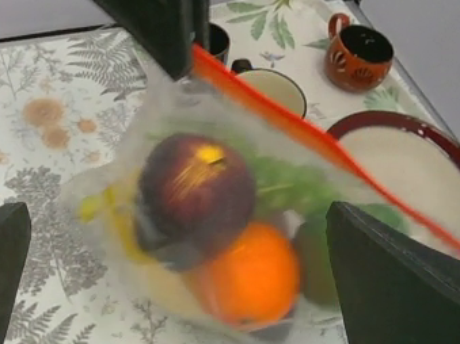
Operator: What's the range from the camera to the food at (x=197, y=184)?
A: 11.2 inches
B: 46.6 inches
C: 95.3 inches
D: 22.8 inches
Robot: A
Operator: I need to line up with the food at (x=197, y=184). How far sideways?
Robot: Right by 0.4 inches
